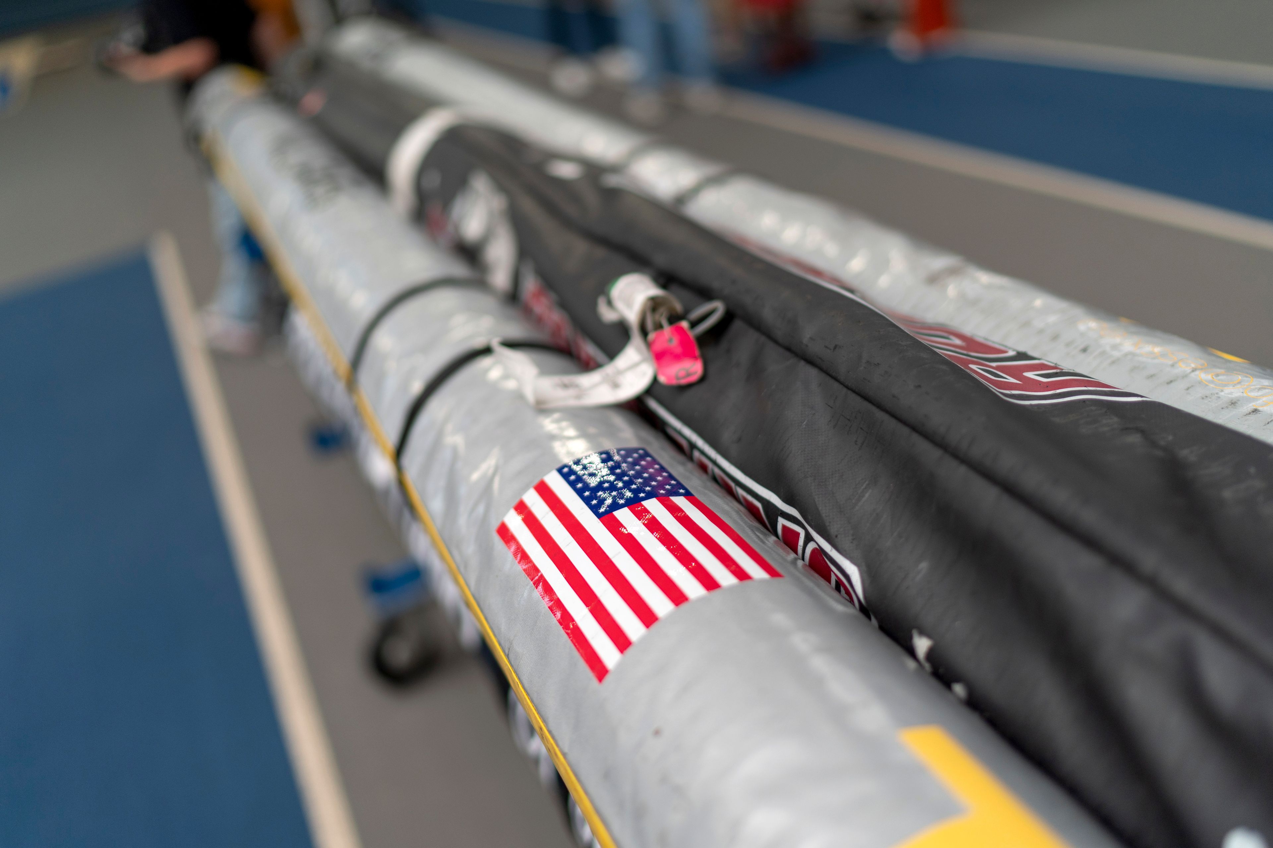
[INFO] the american flag decal located at [621, 549]_width: 0.150 meters
